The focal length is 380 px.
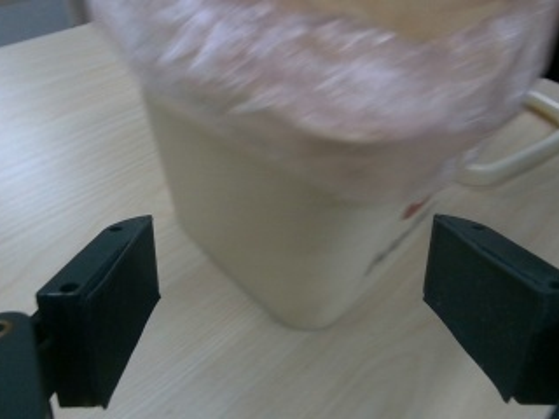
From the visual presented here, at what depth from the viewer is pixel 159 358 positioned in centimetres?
20.6

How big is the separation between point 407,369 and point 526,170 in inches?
8.76

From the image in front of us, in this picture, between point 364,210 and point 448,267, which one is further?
point 364,210

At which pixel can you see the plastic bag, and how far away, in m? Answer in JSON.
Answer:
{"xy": [329, 61], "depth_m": 0.121}

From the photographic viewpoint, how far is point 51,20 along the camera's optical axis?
202.8 cm

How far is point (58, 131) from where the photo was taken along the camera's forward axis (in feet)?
1.084

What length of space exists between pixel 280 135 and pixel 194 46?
1.93 inches

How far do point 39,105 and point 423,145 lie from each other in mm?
377

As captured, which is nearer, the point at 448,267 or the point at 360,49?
the point at 448,267

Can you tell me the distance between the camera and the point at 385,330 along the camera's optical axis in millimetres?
226

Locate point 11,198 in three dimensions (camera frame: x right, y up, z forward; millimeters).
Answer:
(-202, 9, 274)

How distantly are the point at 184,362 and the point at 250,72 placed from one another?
0.520ft

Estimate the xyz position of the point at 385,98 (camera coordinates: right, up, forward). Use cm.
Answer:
(3.1, 3.3, 11.3)

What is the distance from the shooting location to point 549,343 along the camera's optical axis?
69 millimetres

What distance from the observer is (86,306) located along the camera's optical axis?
64 millimetres

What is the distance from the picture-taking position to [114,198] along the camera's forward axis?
0.281 m

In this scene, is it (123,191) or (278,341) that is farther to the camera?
(123,191)

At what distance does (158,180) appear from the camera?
0.296 meters
